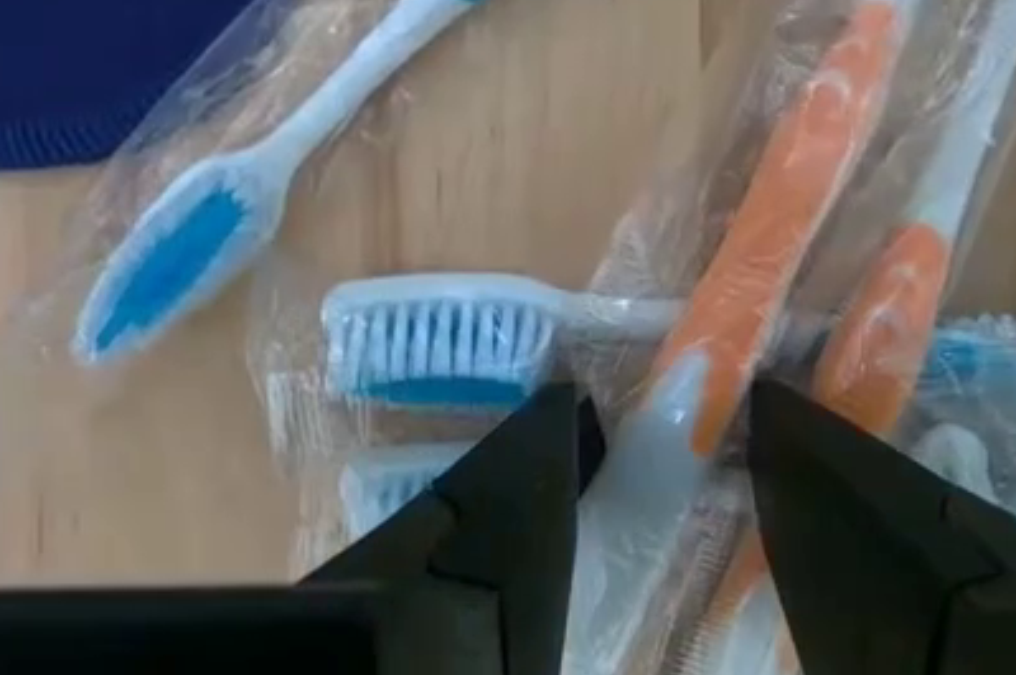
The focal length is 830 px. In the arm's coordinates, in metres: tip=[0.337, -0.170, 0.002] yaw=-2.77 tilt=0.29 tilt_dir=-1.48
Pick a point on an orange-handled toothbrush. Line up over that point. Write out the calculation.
Orange-handled toothbrush: pixel (775, 234)
Spot straight below the gripper: (654, 410)
Error right in the picture ~ 0.015 m
Error up in the picture ~ 0.024 m
Picture right, in the arm's axes = (cos(yaw), sin(yaw)) = (cos(-2.77), sin(-2.77)) = (-0.932, -0.363)
Picture up, in the arm's axes = (-sin(yaw), cos(yaw)) = (0.363, -0.932)
Move = error right * picture right + error up * picture up = 0.015 * (-0.932, -0.363) + 0.024 * (0.363, -0.932) = (-0.005, -0.028) m
Goal = tip + move = (0.337, -0.170) + (-0.005, -0.028) = (0.332, -0.198) m
Length of the move = sqrt((-0.005)**2 + (-0.028)**2) = 0.028 m
Lined up to begin with (within 0.02 m)? 0.028 >= 0.02, so no
